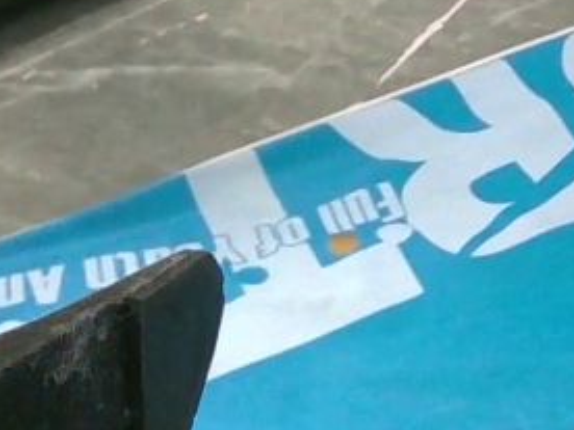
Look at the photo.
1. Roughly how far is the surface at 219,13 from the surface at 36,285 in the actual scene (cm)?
Approximately 19cm.
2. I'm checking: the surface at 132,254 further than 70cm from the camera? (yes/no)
No.
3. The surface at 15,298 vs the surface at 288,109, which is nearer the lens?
The surface at 15,298.
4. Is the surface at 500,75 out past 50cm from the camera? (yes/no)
No.
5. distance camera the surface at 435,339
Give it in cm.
Approximately 30cm.
